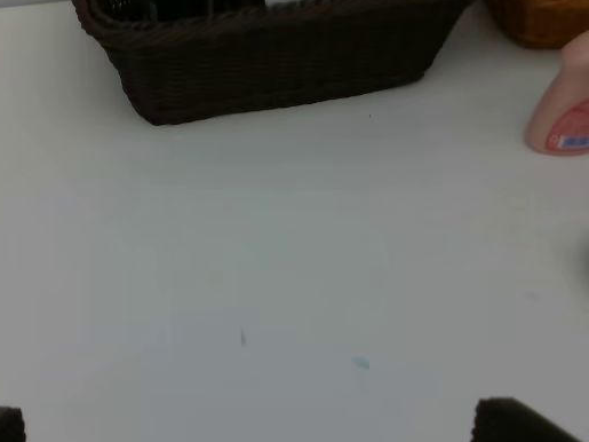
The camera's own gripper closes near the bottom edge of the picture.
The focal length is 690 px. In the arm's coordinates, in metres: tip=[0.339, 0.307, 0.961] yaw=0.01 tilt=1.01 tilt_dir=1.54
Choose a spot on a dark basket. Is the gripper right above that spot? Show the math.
Dark basket: pixel (269, 57)
Going straight down, the gripper lands: below the picture
Gap right in the picture ≈ 0.042 m
Gap up in the picture ≈ 0.355 m
Picture right, in the arm's axes = (cos(yaw), sin(yaw)) = (cos(0.01), sin(0.01)) = (1.000, 0.010)
Picture up, in the arm's axes = (-sin(yaw), cos(yaw)) = (-0.010, 1.000)
Move = gap right × picture right + gap up × picture up = 0.042 × (1.000, 0.010) + 0.355 × (-0.010, 1.000) = (0.038, 0.355) m
Goal = tip + move = (0.339, 0.307) + (0.038, 0.355) = (0.377, 0.662) m
Length of the move = √(0.038² + 0.355²) = 0.357 m
Lined up (within 0.02 m)? 0.357 ≥ 0.02, so no
